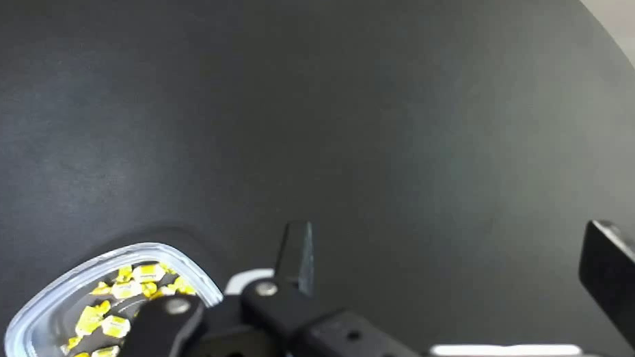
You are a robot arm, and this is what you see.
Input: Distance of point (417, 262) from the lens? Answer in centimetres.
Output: ~56 centimetres
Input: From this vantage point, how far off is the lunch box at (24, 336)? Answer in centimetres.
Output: ~44 centimetres
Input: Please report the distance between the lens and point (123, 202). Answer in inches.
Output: ~19 inches
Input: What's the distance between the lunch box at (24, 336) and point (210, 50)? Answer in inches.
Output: ~12 inches
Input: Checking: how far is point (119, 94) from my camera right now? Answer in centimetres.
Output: ~48 centimetres
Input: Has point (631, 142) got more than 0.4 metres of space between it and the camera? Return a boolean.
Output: true
